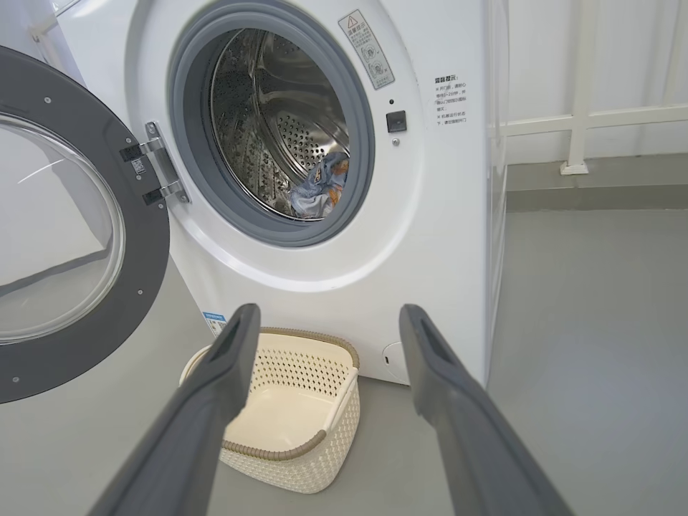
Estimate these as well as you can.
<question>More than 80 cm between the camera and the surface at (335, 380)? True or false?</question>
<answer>false</answer>
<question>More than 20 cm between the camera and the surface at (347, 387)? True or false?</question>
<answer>true</answer>
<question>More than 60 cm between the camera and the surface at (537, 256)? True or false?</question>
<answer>true</answer>
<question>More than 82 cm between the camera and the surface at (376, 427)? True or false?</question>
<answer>false</answer>
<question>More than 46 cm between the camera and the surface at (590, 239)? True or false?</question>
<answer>true</answer>
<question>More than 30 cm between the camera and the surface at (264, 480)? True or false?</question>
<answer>true</answer>
